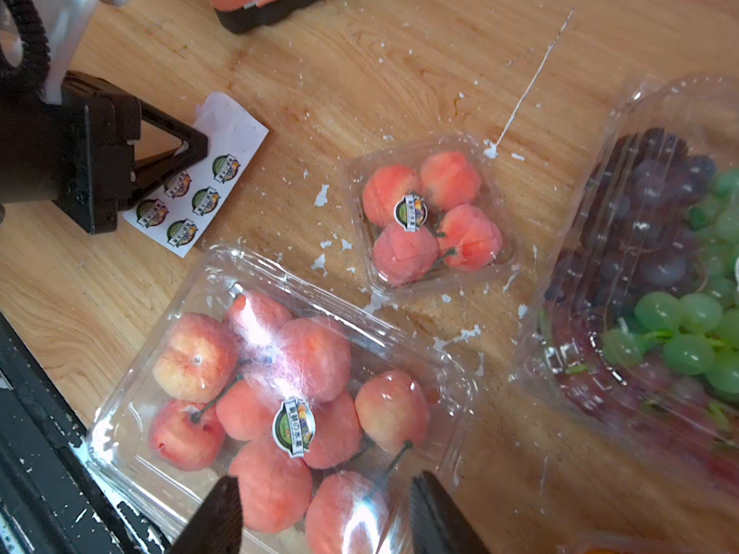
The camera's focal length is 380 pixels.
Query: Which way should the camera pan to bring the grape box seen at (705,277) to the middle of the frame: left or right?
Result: Right.
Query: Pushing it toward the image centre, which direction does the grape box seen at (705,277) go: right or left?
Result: Left.
